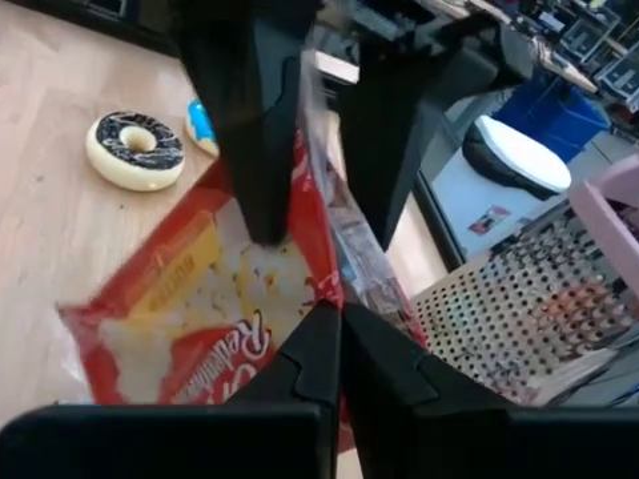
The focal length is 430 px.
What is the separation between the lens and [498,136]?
1608 mm

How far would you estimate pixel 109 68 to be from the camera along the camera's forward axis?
44.9cm

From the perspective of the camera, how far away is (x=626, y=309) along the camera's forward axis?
24.8 centimetres

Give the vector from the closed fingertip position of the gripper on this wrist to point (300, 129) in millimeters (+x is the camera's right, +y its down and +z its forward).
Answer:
(-10, -50, 13)

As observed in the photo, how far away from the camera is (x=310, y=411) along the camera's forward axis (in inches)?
1.37

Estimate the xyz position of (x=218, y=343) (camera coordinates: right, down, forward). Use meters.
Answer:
(-0.033, 0.034, 0.137)

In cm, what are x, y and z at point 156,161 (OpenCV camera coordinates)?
(-14.0, -6.7, 35.9)

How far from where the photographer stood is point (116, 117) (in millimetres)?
366

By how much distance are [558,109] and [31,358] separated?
295.6 centimetres

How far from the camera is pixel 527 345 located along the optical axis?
0.289 metres

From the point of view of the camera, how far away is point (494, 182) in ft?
5.244

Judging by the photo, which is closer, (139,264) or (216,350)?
(216,350)

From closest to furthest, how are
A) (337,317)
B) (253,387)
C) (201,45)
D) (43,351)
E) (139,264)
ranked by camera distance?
1. (253,387)
2. (337,317)
3. (201,45)
4. (139,264)
5. (43,351)

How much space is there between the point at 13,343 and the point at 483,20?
0.966ft

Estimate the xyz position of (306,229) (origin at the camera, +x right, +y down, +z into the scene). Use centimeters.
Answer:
(-0.4, -0.3, 11.7)

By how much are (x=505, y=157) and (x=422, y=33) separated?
1509 millimetres

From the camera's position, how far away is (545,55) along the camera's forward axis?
7.753ft

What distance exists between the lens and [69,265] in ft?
0.959

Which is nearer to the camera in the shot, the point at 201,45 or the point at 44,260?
the point at 201,45

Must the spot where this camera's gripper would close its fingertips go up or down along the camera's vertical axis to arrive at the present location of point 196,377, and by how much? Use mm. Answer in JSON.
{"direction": "down", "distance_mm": 27}

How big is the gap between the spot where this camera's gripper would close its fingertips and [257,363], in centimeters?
3.2

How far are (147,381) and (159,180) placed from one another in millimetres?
238

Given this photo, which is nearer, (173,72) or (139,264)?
(139,264)

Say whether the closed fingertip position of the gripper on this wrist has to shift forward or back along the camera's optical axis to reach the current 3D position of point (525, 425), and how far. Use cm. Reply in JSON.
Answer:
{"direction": "back", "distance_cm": 7.4}

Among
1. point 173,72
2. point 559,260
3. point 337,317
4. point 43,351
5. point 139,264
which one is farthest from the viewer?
point 173,72

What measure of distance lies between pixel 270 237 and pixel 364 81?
87 mm

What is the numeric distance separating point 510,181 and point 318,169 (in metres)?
1.608
